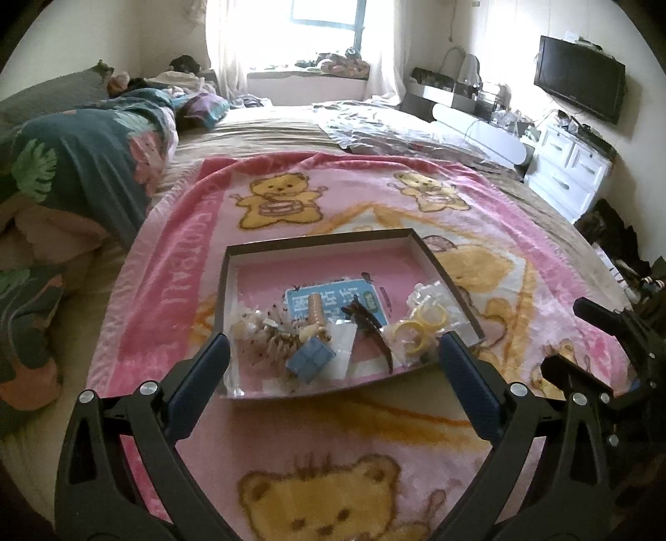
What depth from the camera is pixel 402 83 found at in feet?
7.089

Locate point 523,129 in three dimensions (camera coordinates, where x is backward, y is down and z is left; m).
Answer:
(-1.337, -1.033, -1.445)

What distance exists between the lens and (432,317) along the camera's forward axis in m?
0.283

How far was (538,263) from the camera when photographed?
1.454ft

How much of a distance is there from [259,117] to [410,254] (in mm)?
1142

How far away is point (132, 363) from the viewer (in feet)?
0.782

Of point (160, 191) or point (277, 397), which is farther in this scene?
point (160, 191)

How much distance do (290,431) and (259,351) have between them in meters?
0.092

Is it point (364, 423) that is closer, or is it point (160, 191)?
point (364, 423)

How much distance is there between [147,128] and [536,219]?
1.070 m

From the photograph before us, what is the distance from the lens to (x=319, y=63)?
213.4 cm

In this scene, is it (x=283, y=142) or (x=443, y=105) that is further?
(x=443, y=105)

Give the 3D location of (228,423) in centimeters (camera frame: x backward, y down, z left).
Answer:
(-20.9, 16.0, 10.6)

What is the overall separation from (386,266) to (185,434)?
360mm

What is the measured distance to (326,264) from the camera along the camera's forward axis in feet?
1.273

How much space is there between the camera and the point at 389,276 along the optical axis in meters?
0.378

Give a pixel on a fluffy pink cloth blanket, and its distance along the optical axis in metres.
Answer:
(175, 258), 0.373 metres

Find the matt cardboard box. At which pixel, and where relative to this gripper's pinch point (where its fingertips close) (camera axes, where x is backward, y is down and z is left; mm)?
(227, 291), offset (-187, 0, 139)

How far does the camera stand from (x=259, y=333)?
0.265 m
